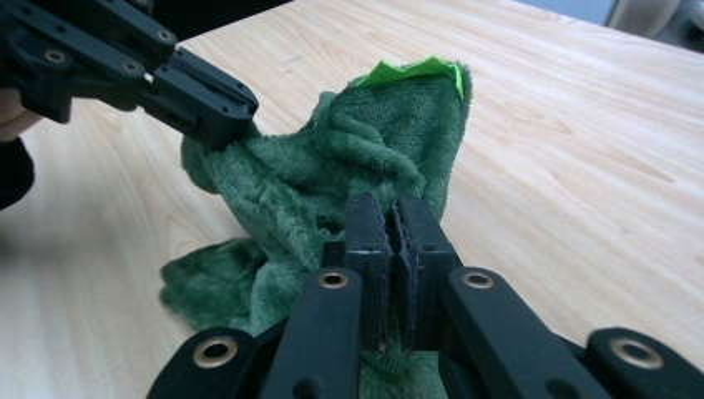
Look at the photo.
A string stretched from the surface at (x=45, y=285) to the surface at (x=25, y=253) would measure 0.04 m.
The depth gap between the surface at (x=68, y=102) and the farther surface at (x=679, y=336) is 0.05 m.
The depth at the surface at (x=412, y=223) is 0.09 m.
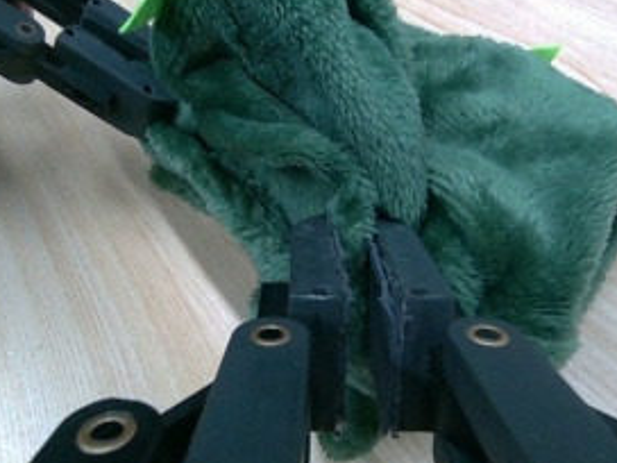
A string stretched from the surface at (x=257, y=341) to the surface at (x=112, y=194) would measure 0.16 m.
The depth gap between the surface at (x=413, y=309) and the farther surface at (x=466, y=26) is 0.15 m.
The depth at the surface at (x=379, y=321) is 0.08 m.
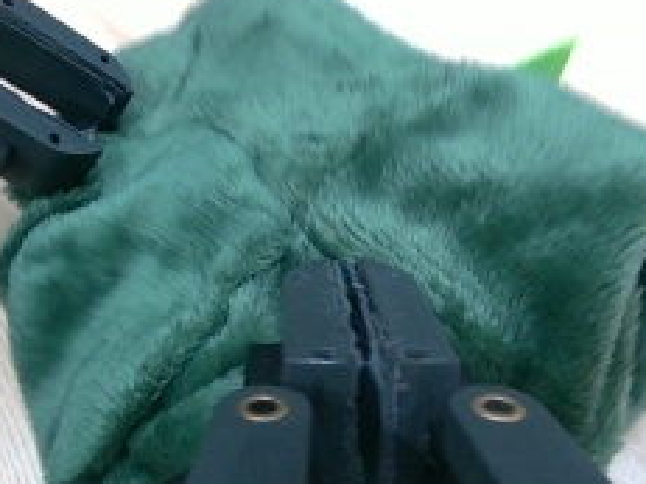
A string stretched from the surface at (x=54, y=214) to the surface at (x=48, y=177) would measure 0.01 m.
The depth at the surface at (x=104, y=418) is 0.09 m.
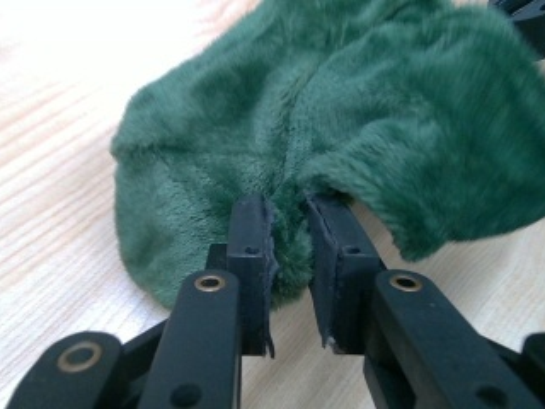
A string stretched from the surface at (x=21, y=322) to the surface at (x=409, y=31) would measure 0.17 m.
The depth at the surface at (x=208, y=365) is 0.05 m.
